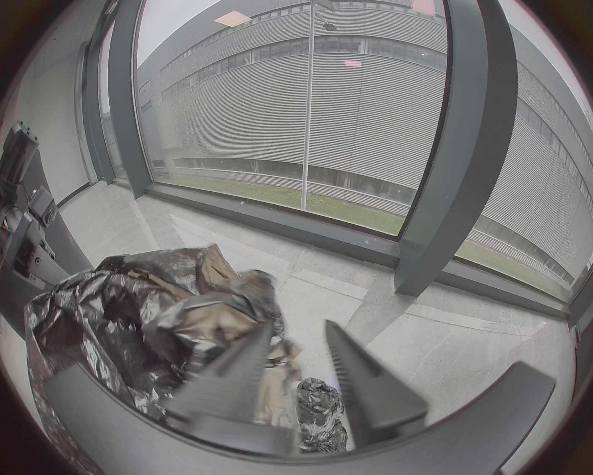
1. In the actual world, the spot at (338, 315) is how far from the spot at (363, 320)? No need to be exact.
2 inches.
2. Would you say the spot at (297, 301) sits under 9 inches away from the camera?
No.
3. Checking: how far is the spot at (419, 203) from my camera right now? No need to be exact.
13 inches.
